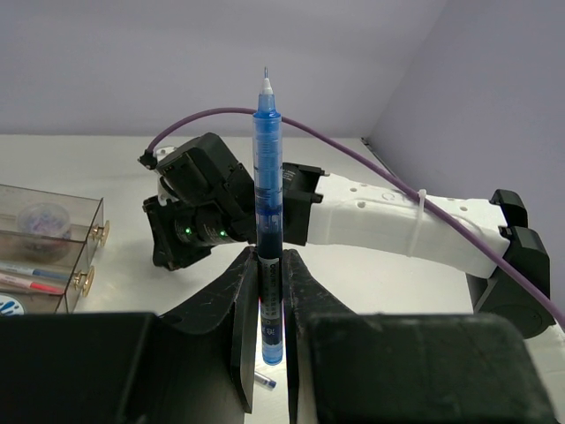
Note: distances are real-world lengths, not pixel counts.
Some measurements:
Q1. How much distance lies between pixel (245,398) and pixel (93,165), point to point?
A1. 635 mm

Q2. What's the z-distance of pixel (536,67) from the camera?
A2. 703 mm

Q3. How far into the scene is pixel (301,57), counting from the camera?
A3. 782 mm

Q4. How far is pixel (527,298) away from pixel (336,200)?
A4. 192 mm

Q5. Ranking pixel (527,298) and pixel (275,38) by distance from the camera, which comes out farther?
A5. pixel (275,38)

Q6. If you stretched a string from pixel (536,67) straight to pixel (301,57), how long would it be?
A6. 489 mm

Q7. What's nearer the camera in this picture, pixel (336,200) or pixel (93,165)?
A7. pixel (336,200)

